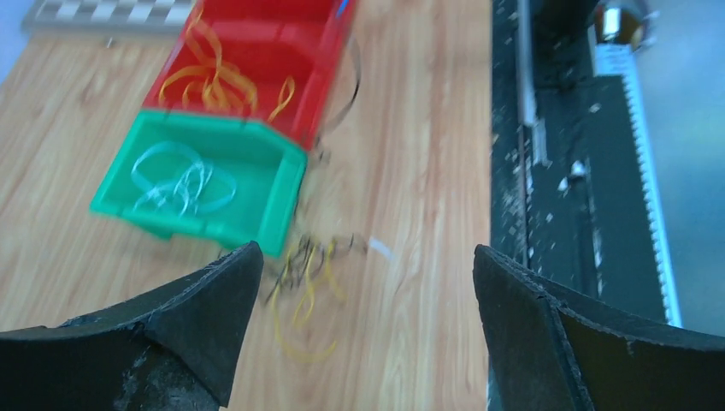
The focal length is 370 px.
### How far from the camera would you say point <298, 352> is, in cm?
Roughly 35.6 centimetres.

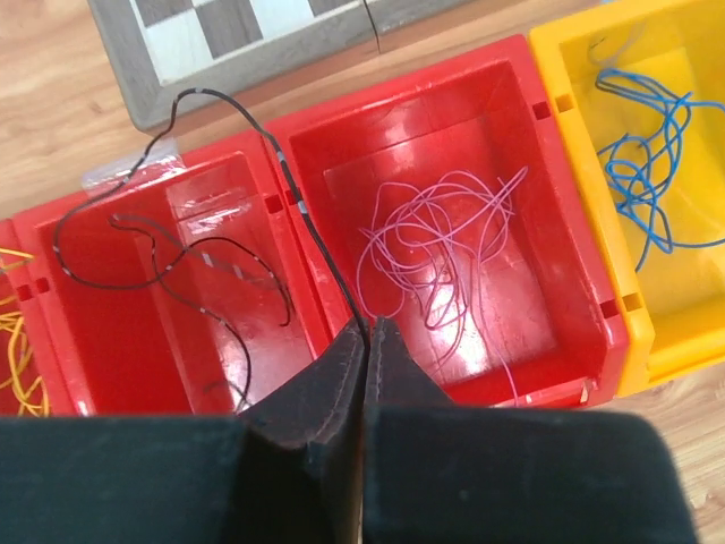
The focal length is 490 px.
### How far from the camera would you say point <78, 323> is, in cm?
Roughly 22.8 centimetres.

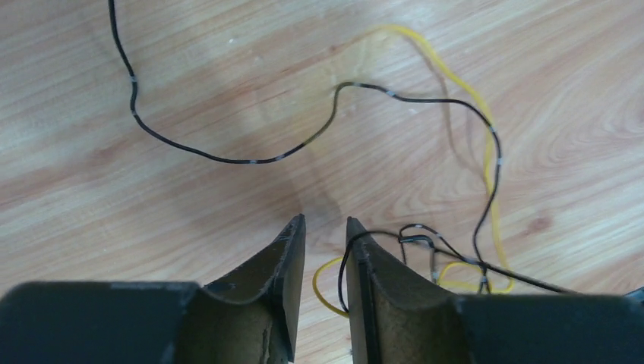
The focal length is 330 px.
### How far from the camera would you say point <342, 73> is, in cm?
Roughly 12.5 centimetres.

